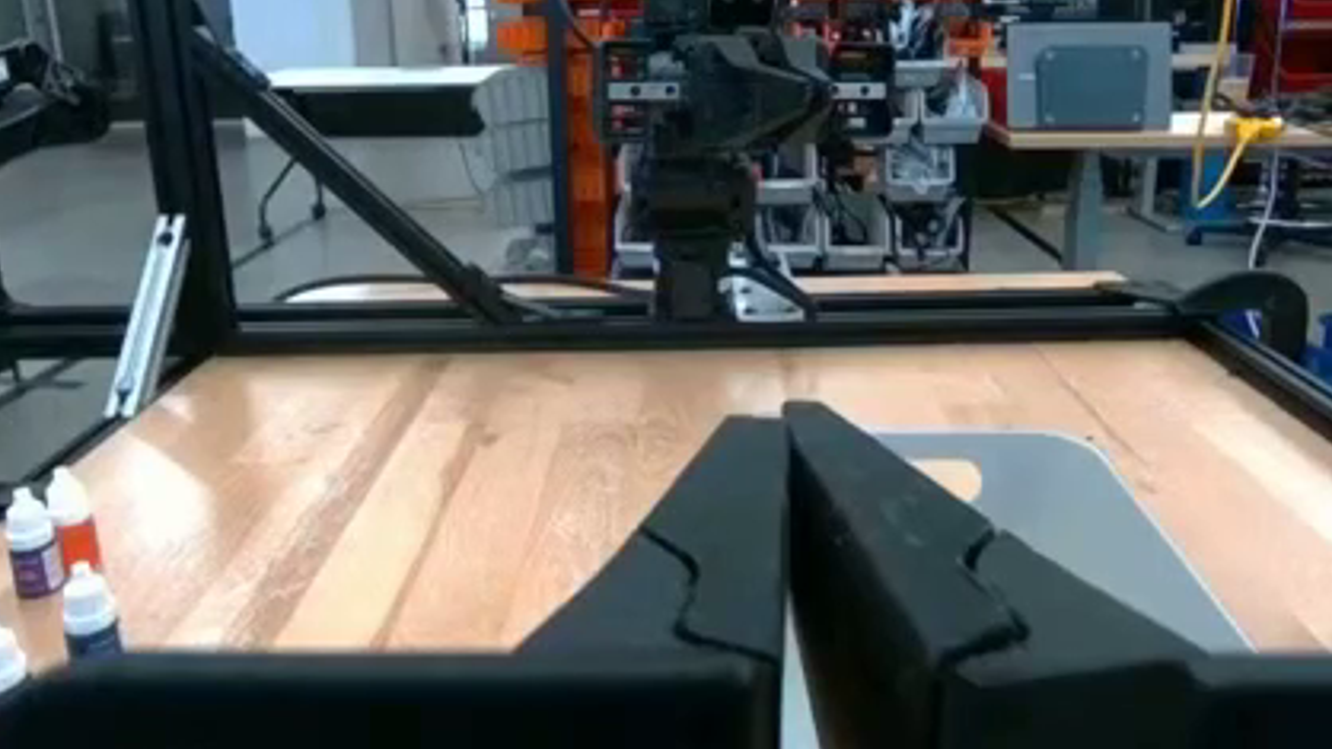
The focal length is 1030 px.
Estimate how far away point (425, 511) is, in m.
0.53
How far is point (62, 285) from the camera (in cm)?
327.2
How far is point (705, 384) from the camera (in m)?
0.69
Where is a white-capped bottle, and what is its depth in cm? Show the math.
Position in the image: (27, 524)
Endpoints: (23, 488), (41, 595)
Apparent size = √((41 - 23)² + (595 - 488)²) = 109 px
Physical size ≈ 4.8 cm
Depth = focal length · physical size / apparent size = 1030 · 4.8 / 109 = 45.4 cm
